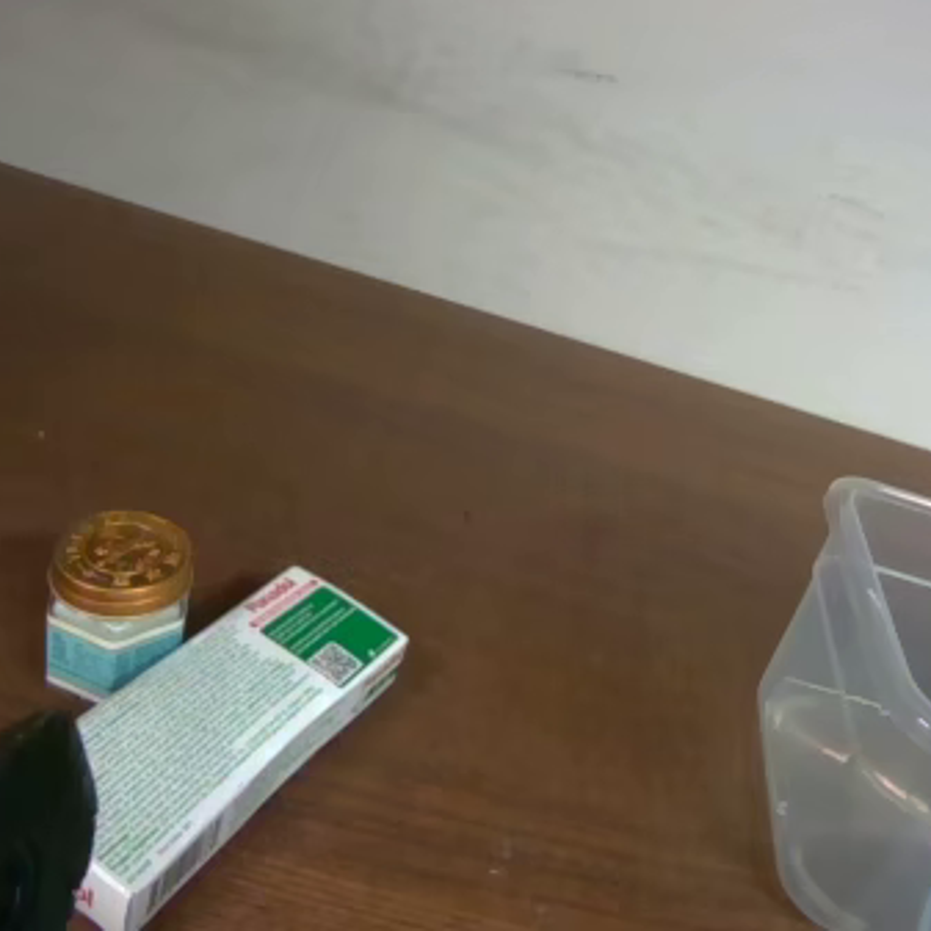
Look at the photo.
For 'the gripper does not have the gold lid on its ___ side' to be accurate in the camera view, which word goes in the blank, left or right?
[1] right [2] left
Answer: 1
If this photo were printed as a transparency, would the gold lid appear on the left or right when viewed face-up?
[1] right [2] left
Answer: 2
